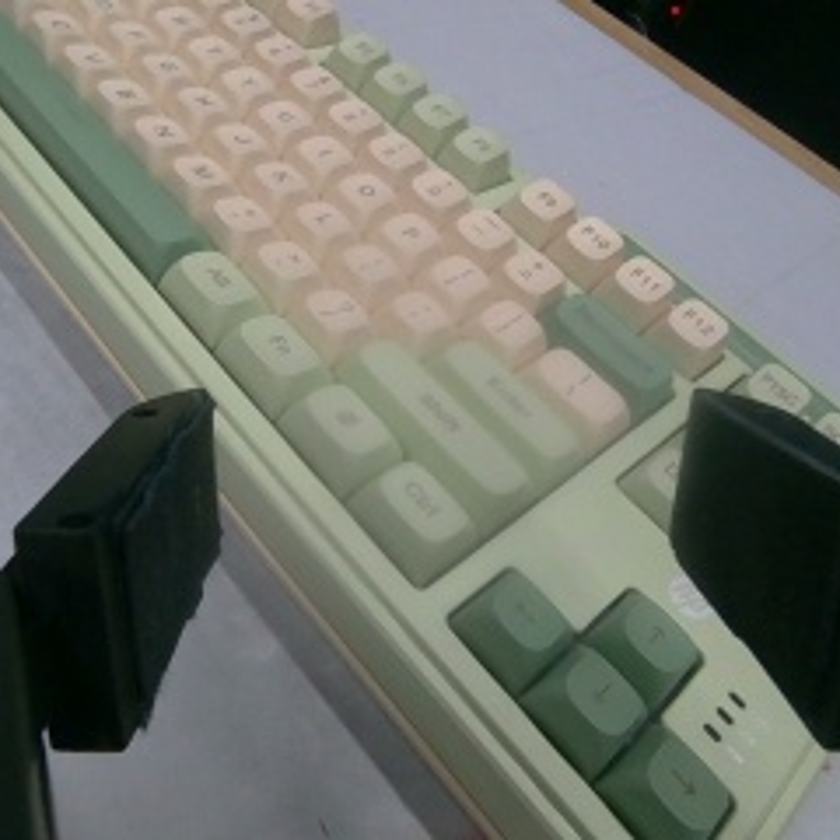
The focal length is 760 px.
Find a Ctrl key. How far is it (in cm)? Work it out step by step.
Pixel: (407, 509)
Edge pixels: (379, 478), (450, 561)
Apparent size = √((450 - 379)² + (561 - 478)²) = 109 px
Actual size ≈ 2.1 cm
Depth = focal length × actual size / apparent size = 760 × 2.1 / 109 = 14.6 cm
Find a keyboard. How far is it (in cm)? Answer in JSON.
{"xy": [313, 257], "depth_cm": 19.4}
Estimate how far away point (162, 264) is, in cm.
17.8
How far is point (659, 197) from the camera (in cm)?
33.2
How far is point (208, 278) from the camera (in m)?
0.174
